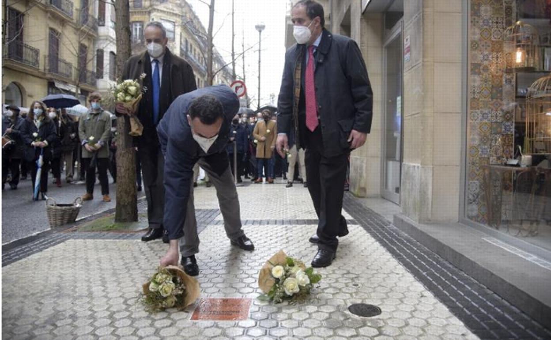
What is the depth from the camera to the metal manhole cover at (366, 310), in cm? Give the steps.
Opposite edges: (347, 308), (381, 312)
Actual size across the line of sight ≈ 21.2 cm
Apparent size = √((381 − 347)² + (312 − 308)²) = 34 px
Focal length ≈ 450 px
Depth = focal length × actual size / apparent size = 450 × 21.2 / 34 = 280.6 cm
